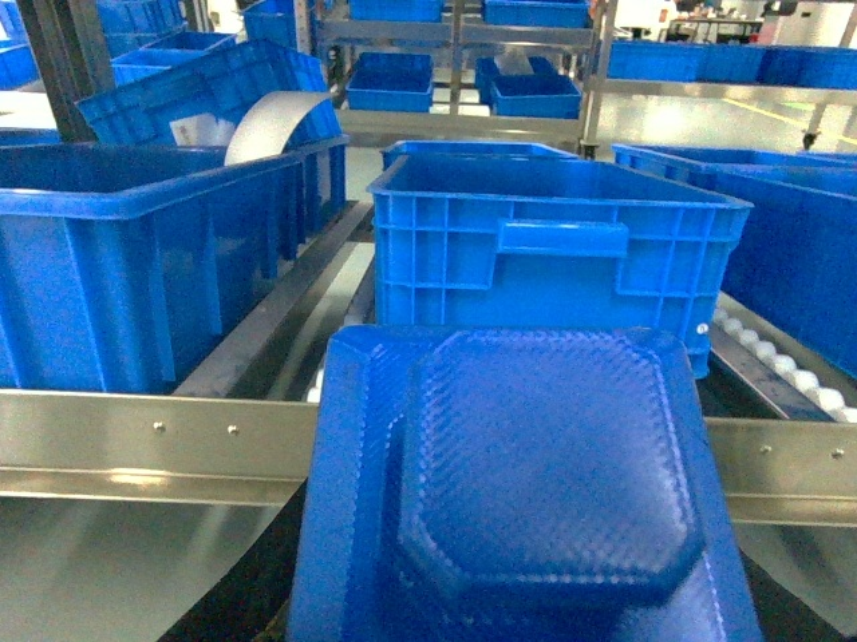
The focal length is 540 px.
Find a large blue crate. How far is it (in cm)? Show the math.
Pixel: (489, 241)
Endpoints: (375, 223), (720, 280)
Apparent span = √((720 − 375)² + (280 − 223)²) = 350 px
Actual span ≈ 29.4 cm
Depth = focal length × actual span / apparent span = 540 × 29.4 / 350 = 45.4 cm
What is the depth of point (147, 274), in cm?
40.3
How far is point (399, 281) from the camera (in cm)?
45.2
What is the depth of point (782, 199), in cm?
61.7
